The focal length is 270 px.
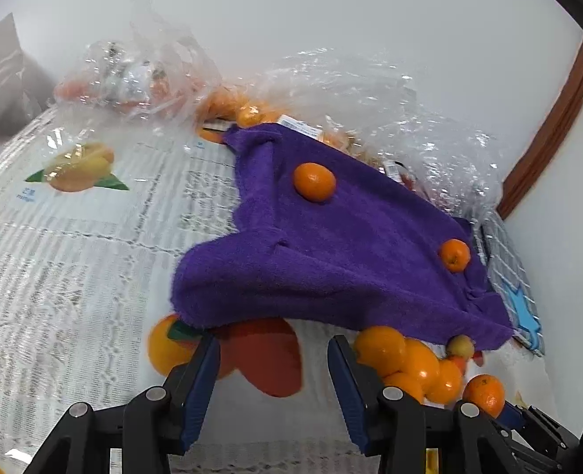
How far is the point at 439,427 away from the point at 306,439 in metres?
0.07

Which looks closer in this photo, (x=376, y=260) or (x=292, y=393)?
(x=292, y=393)

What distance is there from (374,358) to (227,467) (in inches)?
3.85

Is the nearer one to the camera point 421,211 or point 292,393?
point 292,393

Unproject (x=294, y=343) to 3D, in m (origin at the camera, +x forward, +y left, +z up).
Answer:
(0.145, -0.002, -0.060)

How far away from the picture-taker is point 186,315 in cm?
12.0

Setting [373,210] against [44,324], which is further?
[373,210]

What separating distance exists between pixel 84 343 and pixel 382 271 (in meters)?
0.23

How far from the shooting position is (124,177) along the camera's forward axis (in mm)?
176

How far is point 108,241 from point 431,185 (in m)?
0.46

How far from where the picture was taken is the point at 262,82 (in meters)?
0.33

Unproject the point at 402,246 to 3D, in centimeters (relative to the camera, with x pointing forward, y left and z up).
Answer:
(28.7, -12.4, -0.8)

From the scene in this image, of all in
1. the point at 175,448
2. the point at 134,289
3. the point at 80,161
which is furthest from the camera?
the point at 80,161

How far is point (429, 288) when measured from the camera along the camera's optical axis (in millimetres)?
255

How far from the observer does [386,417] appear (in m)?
0.06

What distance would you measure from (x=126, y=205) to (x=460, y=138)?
17.48 inches

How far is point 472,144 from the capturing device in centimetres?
33.3

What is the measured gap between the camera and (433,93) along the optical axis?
0.43 meters

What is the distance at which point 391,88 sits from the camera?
0.40 meters

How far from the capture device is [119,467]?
0.06m

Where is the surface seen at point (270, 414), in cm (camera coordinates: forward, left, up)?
(10.8, 0.9, -8.3)

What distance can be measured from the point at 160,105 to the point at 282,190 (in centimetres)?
15.1

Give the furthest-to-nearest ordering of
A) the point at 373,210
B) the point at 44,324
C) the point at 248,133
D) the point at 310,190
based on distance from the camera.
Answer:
the point at 373,210 → the point at 310,190 → the point at 248,133 → the point at 44,324
